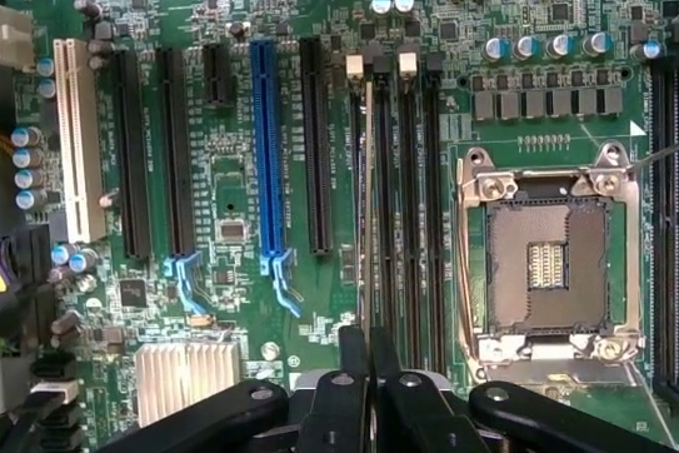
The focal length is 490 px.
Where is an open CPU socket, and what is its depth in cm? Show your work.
Pixel: (548, 265)
Edge pixels: (545, 168), (551, 381)
Size in the image = sqrt((551 - 545)^2 + (381 - 168)^2) = 213 px
Physical size ≈ 9.0 cm
Depth = focal length * physical size / size in the image = 490 * 9.0 / 213 = 20.7 cm
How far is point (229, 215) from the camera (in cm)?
21.9
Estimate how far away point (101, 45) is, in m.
0.21
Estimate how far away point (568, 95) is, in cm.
20.0
